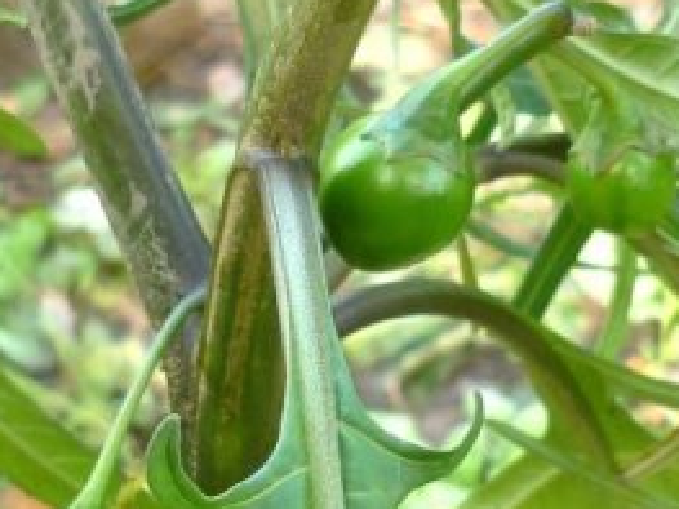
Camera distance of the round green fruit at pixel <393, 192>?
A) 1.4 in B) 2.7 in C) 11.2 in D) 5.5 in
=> C
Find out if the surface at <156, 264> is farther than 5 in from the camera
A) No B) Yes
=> B
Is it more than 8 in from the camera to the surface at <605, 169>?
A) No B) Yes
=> B
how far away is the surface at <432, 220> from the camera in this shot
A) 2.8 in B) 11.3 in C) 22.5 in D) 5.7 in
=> B
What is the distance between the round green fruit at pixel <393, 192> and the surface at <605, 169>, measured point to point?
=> 1.2 in.
